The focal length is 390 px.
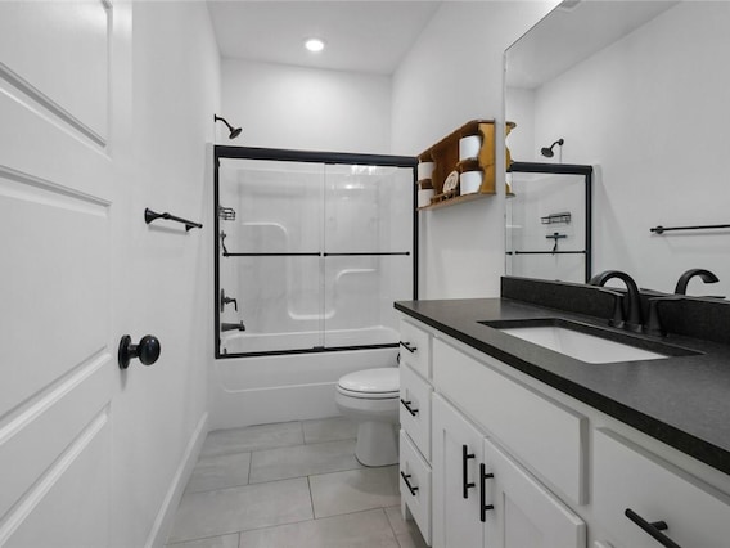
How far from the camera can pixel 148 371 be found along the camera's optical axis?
132 cm

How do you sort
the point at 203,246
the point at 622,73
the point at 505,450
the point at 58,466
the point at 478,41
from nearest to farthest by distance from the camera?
1. the point at 58,466
2. the point at 505,450
3. the point at 622,73
4. the point at 478,41
5. the point at 203,246

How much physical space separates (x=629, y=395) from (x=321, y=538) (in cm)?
140

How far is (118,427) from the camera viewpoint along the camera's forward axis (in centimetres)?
95

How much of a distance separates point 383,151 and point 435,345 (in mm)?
2518

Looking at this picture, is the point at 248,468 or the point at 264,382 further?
the point at 264,382

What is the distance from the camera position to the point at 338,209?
2.94 m

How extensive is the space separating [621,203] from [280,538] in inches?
68.6

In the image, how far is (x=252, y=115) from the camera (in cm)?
310

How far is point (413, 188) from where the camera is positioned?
290 centimetres

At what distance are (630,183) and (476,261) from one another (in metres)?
0.93

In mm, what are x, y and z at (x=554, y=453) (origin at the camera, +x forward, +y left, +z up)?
(707, -345, -327)

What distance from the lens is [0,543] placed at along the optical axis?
0.47m

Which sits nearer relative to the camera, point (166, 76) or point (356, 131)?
point (166, 76)

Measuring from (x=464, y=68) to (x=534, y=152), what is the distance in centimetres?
82

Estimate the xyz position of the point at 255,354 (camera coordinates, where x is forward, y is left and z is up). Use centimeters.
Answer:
(262, 75, -55)

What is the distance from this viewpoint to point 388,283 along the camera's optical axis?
305 centimetres

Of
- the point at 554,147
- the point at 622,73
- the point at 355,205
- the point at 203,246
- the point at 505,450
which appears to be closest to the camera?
the point at 505,450

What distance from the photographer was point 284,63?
3.13m

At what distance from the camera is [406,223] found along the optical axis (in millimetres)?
2944

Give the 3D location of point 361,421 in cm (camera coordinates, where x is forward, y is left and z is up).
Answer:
(205, 2, -78)

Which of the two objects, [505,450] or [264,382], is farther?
[264,382]

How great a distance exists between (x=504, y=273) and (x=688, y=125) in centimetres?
90
